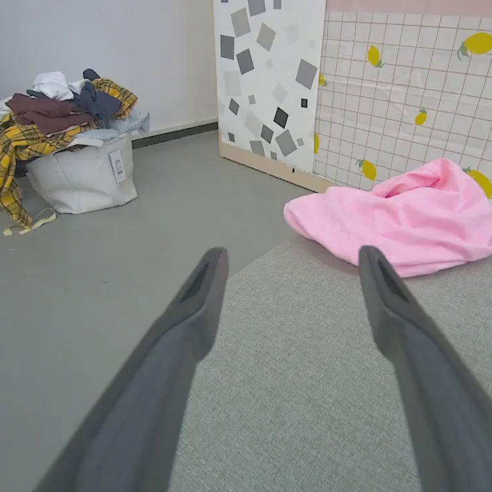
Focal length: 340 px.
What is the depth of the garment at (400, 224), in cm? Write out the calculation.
Real size ~ 18.5 cm
Endpoints: (323, 245), (488, 202)
Size in the image = sqrt((488 - 323)**2 + (245 - 202)**2) = 171 px
Depth = focal length * real size / size in the image = 340 * 18.5 / 171 = 36.8 cm
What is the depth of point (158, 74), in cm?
167.2
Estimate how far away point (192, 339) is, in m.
0.081
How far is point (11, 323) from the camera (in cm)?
78.9
